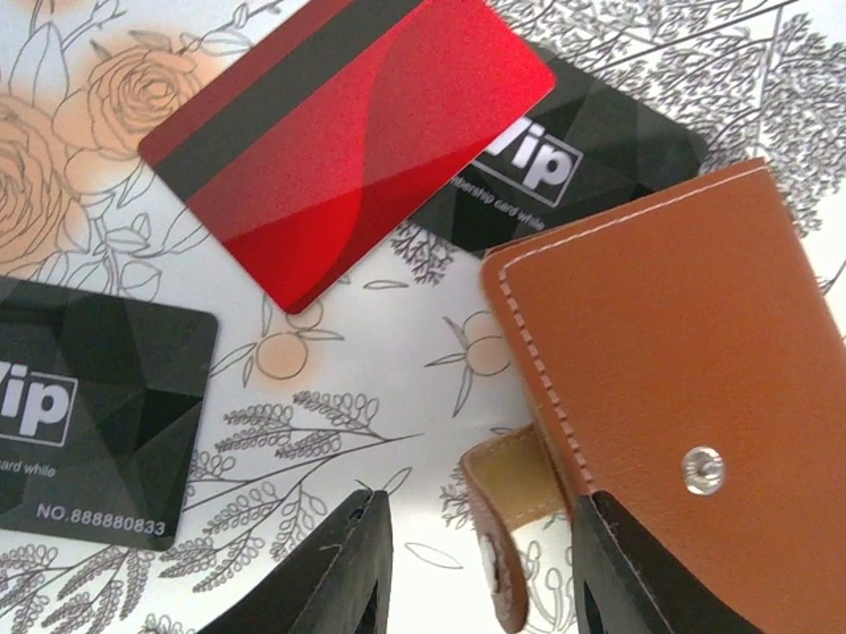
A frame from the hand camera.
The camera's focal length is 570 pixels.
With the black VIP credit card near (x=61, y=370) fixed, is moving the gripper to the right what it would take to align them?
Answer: No.
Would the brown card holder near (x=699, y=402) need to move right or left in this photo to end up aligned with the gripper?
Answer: Left.
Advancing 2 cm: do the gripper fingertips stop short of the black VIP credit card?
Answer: Yes.
